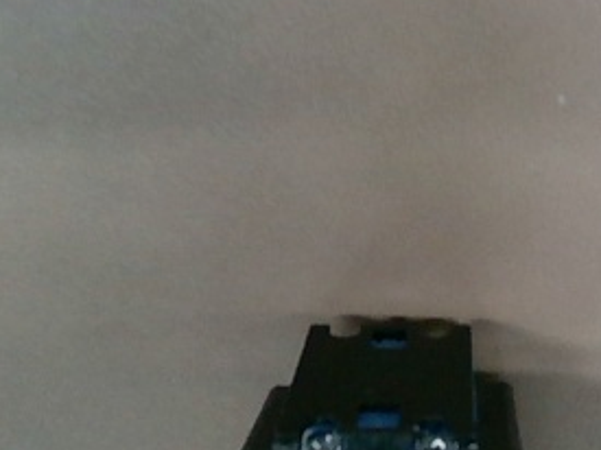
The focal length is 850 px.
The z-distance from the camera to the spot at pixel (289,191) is 0.155 metres.
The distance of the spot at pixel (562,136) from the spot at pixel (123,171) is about 0.079 metres.
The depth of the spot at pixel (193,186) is 0.159 metres.
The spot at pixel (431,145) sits 0.146 metres from the camera.
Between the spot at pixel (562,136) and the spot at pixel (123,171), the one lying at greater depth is the spot at pixel (123,171).
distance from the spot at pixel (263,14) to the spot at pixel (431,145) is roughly 0.037 metres
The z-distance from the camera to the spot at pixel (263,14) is 0.144 metres.
